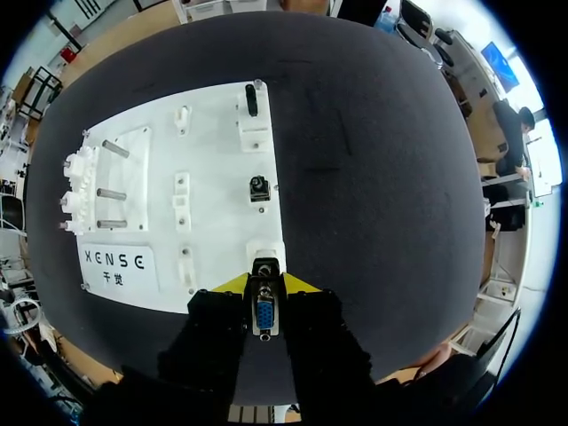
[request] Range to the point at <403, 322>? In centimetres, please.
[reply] 18.3 centimetres
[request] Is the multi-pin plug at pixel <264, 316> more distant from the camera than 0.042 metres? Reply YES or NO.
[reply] YES
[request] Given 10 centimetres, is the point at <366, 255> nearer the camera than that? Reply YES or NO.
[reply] NO
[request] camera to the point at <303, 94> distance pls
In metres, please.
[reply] 0.194 metres
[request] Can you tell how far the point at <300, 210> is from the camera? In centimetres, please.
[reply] 18.5 centimetres
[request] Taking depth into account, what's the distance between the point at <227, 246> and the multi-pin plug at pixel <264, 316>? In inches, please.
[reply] 3.6 inches
